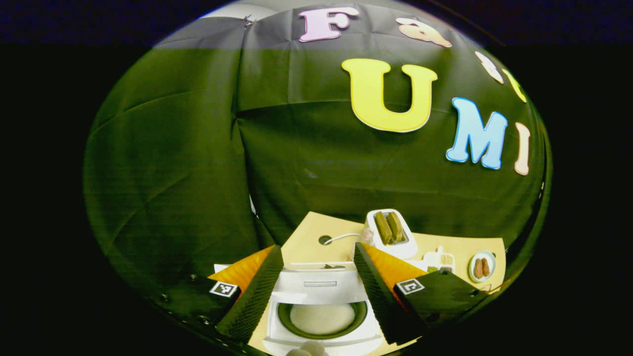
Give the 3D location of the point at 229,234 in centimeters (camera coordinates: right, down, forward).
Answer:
(-48.0, 34.9, 73.0)

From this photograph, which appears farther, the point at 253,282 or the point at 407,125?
the point at 407,125

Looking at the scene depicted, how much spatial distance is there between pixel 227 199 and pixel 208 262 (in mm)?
441

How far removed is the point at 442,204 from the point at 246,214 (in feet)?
3.463

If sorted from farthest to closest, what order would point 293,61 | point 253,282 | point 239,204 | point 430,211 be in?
1. point 239,204
2. point 430,211
3. point 293,61
4. point 253,282

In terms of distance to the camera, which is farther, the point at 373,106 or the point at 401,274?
the point at 373,106

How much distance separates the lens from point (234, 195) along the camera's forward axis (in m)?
0.746

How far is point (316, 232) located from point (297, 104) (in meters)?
0.617

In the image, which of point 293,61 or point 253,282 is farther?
point 293,61

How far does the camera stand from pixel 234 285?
0.233 ft

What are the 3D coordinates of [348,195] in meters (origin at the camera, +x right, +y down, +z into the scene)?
(0.145, 0.084, 0.691)

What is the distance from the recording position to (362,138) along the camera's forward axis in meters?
0.560

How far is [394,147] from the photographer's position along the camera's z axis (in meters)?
0.537

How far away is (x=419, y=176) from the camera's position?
560mm

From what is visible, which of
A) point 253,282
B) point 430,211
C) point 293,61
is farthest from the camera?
point 430,211

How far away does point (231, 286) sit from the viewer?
0.067 metres

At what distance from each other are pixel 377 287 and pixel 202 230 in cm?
80.1

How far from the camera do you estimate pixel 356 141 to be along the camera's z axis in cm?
57.3

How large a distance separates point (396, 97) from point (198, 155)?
0.829 metres

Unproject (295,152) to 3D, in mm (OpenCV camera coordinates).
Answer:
(-87, -131, 662)

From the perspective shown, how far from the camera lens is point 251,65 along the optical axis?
51.6 cm

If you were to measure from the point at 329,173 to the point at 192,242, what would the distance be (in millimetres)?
758

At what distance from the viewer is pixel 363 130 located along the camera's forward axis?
54.5cm
